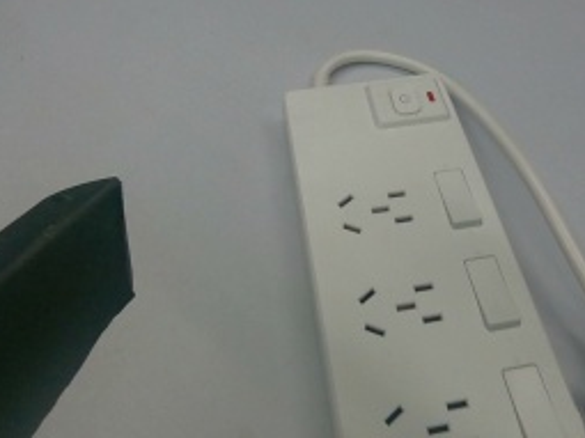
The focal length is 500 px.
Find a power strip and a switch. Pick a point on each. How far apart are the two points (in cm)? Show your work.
Power strip: pixel (443, 368), depth ≈ 18.3 cm
Switch: pixel (496, 306), depth ≈ 19.4 cm
Difference across the image ≈ 3.0 cm
Depth difference = 19.4 - 18.3 = 1.1 cm
Straight-line distance = sqrt(difference across the image^2 + depth difference^2) = sqrt(3.0^2 + 1.1^2) = 3.2 cm
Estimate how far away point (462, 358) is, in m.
0.18
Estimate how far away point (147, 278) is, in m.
0.23
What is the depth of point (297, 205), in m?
0.25
